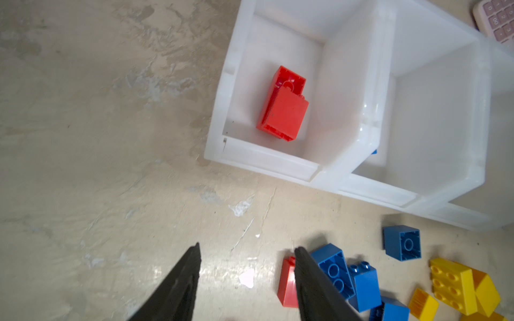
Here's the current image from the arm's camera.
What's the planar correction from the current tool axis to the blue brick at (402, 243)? 190mm right and 100mm down
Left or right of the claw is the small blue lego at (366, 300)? Right
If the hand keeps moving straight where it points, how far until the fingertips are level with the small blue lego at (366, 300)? 51mm
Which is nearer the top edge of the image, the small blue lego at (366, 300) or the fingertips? The fingertips
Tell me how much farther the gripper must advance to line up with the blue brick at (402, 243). 86mm
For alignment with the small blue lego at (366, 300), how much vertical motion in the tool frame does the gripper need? 143mm down
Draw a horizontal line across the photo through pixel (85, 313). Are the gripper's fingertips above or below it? Above
